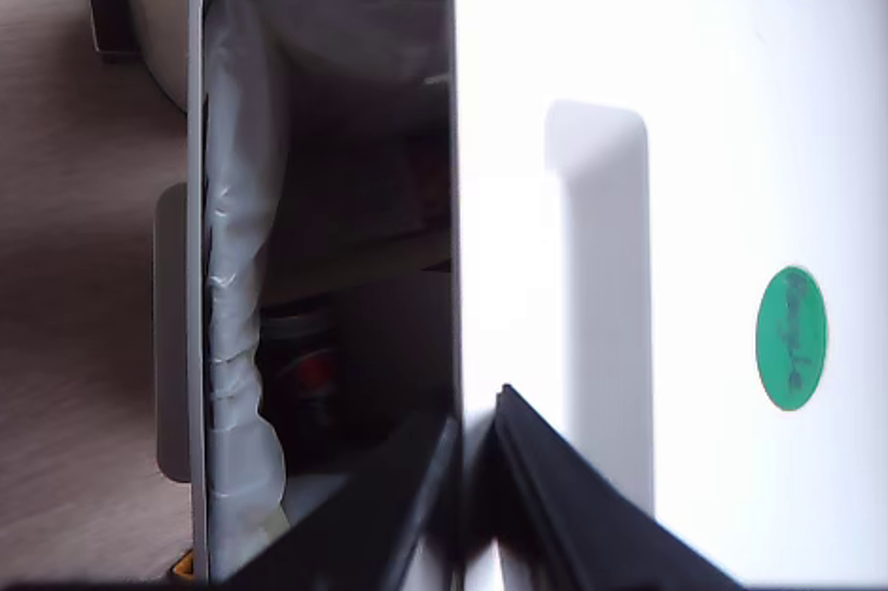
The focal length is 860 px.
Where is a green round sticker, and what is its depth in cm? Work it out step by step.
Position in the image: (790, 334)
Edge pixels: (791, 266), (791, 410)
Size in pixels = 410 − 266 = 144 px
Physical size ≈ 3.5 cm
Depth = focal length × physical size / size in pixels = 860 × 3.5 / 144 = 20.9 cm
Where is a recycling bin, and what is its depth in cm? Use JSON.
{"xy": [205, 152], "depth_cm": 26.7}
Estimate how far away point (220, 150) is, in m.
0.268
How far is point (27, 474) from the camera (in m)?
0.841
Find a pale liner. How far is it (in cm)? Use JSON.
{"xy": [231, 322], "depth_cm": 26.4}
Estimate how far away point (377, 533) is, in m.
0.087
